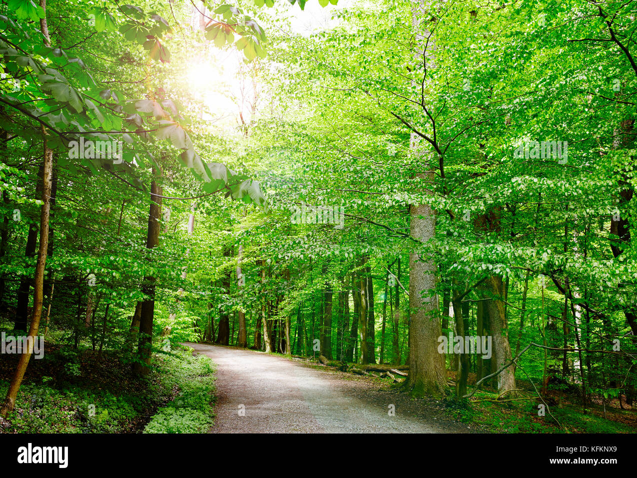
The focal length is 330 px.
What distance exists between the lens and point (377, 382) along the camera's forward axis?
487 inches

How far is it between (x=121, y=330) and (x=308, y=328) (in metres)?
21.7

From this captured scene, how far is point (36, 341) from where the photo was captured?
663 cm

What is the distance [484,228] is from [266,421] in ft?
24.6

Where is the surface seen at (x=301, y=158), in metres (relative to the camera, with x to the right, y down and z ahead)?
(-0.45, -2.08, 8.55)

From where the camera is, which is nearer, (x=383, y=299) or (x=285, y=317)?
(x=285, y=317)

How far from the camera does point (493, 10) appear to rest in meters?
7.70

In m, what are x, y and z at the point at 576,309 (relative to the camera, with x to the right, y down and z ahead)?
(7.36, 2.01, 9.45)

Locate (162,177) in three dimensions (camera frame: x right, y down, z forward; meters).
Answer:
(-3.85, -1.51, 8.15)

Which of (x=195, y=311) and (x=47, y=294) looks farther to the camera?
(x=195, y=311)

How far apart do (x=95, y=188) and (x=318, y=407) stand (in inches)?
287

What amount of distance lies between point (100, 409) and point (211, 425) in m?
2.08

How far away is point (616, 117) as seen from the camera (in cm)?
597

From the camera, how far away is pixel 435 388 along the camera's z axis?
8.59 meters

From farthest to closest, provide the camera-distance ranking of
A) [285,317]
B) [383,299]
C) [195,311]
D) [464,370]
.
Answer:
[383,299], [285,317], [195,311], [464,370]

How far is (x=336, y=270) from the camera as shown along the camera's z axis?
13245 millimetres

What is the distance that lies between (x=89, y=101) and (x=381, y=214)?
796 centimetres

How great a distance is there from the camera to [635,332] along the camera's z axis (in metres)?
6.52

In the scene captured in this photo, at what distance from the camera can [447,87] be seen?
5.82m

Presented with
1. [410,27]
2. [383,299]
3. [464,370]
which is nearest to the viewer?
[410,27]

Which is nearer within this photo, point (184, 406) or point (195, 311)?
point (184, 406)

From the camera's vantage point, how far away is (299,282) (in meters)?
10.00

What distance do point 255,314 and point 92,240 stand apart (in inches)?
188
